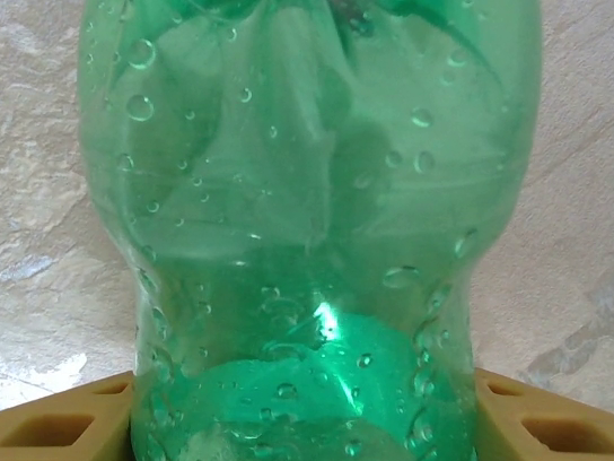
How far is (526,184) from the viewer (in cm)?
11.5

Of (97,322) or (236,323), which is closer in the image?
(236,323)

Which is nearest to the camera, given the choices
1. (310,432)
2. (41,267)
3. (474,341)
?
(310,432)

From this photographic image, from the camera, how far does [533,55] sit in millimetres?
104

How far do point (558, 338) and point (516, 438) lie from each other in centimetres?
7.8

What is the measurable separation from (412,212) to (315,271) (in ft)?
0.05

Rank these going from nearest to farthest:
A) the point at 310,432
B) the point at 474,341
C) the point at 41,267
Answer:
the point at 310,432
the point at 41,267
the point at 474,341

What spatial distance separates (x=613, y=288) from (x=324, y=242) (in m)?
0.11

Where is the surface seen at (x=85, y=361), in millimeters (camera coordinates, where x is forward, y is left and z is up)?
(106, 53, -31)

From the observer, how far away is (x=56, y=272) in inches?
3.93

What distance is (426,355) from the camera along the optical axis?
6.4cm

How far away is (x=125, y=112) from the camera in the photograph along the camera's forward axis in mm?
61

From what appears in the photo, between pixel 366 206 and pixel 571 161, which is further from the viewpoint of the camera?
pixel 571 161

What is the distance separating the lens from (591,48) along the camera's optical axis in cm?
10.9

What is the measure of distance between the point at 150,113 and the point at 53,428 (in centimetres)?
5.4

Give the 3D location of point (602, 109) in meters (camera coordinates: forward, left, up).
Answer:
(0.113, -0.076, 0.031)

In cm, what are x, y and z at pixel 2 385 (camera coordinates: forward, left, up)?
(10.4, 7.2, -3.7)

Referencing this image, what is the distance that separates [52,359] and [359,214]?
0.287 ft

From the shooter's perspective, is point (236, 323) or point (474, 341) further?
point (474, 341)

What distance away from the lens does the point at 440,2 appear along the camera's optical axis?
0.06 m

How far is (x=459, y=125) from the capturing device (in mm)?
63

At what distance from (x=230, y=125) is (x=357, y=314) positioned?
0.03 meters

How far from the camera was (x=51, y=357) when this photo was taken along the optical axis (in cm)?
10.4
